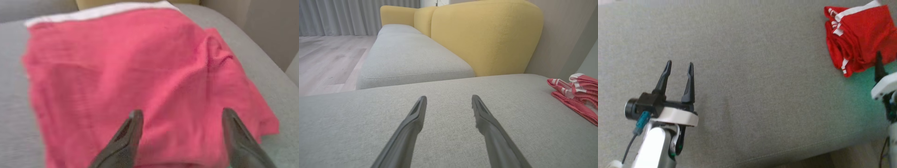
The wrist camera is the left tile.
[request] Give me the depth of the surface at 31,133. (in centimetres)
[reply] 19.9 centimetres
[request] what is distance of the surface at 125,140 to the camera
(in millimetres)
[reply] 85 millimetres
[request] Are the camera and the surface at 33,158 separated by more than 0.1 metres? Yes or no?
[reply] Yes
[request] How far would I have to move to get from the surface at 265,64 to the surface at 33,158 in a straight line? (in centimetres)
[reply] 31.8 centimetres
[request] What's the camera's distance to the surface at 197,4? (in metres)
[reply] 0.524 metres
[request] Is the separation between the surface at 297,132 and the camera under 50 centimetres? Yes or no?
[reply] Yes
